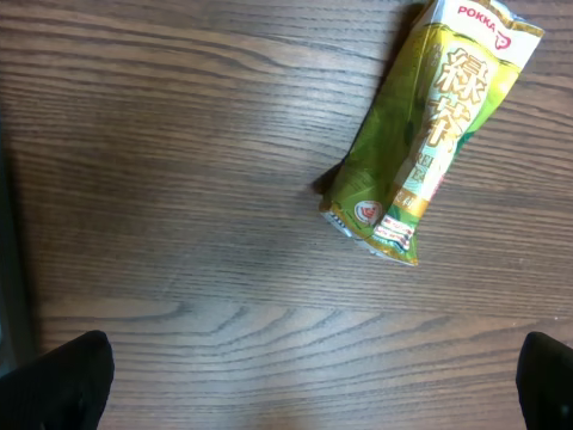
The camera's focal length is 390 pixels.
Aiming the end effector at the green foil drink pouch located at (x=472, y=42) requires, in the camera image, a move up.
Along the tool axis, the green foil drink pouch located at (x=472, y=42) sits beyond the tool tip by 0.119 meters.
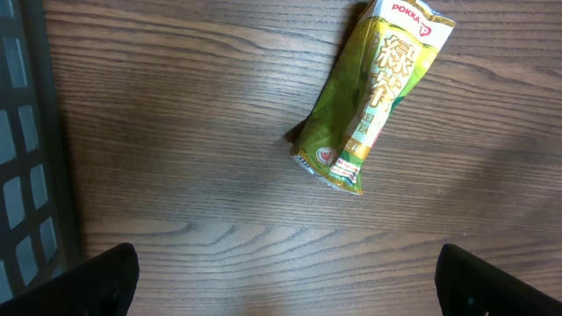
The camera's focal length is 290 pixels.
Aiming the end effector at the green packet located at (x=400, y=33) requires, in the camera image, a move up.
Along the tool axis, the green packet located at (x=400, y=33) sits beyond the tool tip by 0.118 meters.
